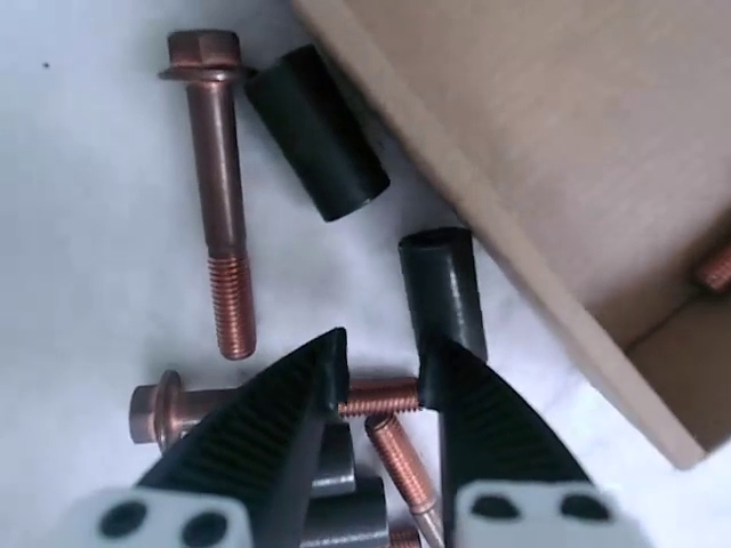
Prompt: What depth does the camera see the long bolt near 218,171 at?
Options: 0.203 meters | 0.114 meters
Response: 0.114 meters

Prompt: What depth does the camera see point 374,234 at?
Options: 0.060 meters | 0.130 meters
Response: 0.130 meters

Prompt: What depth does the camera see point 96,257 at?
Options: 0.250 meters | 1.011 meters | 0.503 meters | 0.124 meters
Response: 0.124 meters

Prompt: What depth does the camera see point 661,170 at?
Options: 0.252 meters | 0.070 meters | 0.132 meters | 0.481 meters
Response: 0.132 meters

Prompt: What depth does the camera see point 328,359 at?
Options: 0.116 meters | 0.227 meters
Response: 0.116 meters

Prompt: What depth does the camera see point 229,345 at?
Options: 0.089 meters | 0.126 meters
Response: 0.126 meters

